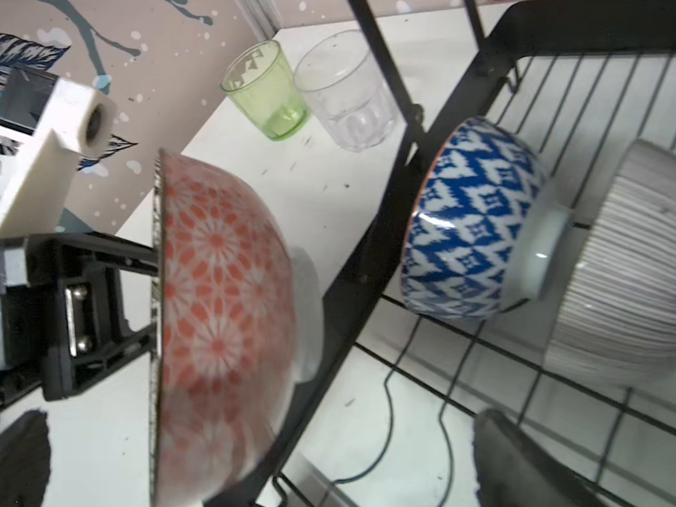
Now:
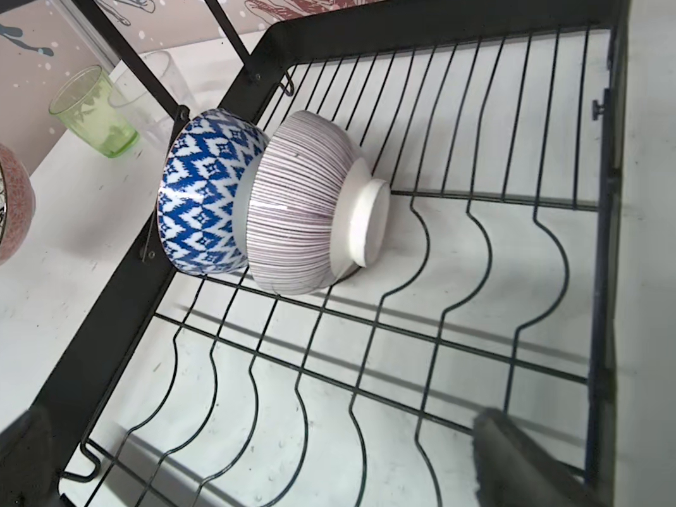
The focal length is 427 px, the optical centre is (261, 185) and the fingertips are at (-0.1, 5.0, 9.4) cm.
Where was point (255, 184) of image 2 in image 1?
[592, 242]
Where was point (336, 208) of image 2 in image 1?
out of view
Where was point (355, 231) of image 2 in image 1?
out of view
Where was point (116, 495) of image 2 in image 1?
out of view
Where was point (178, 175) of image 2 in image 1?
[441, 203]
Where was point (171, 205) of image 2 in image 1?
[426, 238]
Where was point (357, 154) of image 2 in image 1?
out of view
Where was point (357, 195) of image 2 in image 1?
out of view
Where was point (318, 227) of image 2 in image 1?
out of view
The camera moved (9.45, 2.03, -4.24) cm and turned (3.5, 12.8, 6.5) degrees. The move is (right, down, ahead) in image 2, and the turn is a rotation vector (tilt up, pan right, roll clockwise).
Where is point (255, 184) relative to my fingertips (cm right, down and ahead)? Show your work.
Same point in image 1: (592, 242)
Lens distortion: small
Without the rotation = (592, 242) rotated by (-3.5, -12.8, -6.5) degrees = (467, 231)
Shift in x = 467 - 255 = 212 px
Pixels from centre = 467 - 261 = 206 px
Depth = (focal length × move right - pixels from centre × move ahead) / shift = (427 × 9.45 - 206 × (-4.24)) / 212 = (4035.15 - (-873.44)) / 212 = 4908.59 / 212 = 23.2 cm
Right of the camera = (x - centre x) × depth / focal length = (255 - 261) × 23.2 / 427 = -0.3 cm
Down from the camera = (y - centre y) × depth / focal length = (184 - 185) × 23.2 / 427 = -0.1 cm
Offset = (right, down, depth) - fingertips = (-0.3, -0.1, 23.2) - (-0.1, 5.0, 9.4) = (-0.2, -5.1, 13.8) cm
Would the fingertips close on that exact spot? no
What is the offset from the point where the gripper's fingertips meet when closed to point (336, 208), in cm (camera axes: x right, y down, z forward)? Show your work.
Same point in image 1: out of view, so can't triangulate
Estimated depth ≈ 23.2 cm
Right of the camera = (x - centre x) × depth / focal length = (336 - 261) × 23.2 / 427 = 4.1 cm
Down from the camera = (y - centre y) × depth / focal length = (208 - 185) × 23.2 / 427 = 1.2 cm
Offset = (right, down, depth) - fingertips = (4.1, 1.2, 23.2) - (-0.1, 5.0, 9.4) = (4.2, -3.8, 13.8) cm
Would the fingertips close on that exact spot? no
